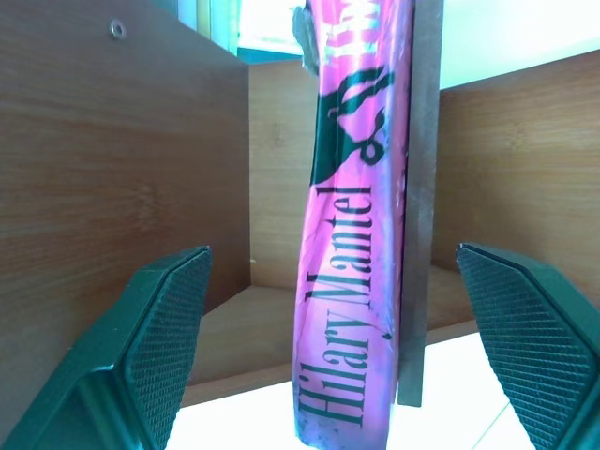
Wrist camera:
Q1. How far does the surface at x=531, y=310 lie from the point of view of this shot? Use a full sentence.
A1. The camera is separated from the surface at x=531, y=310 by 7.5 cm.

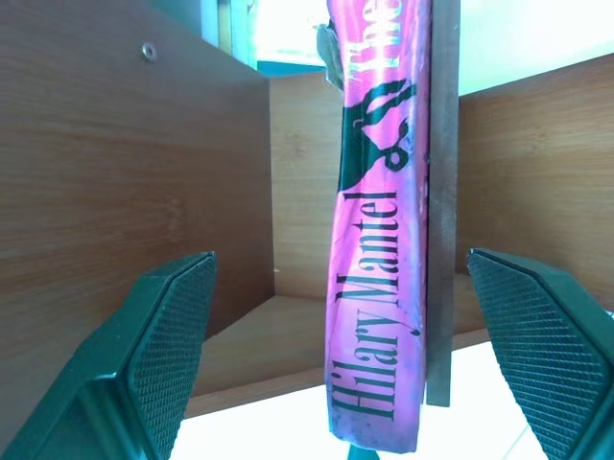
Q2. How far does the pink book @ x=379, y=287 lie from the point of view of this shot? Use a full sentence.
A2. The camera is separated from the pink book @ x=379, y=287 by 9.6 cm.

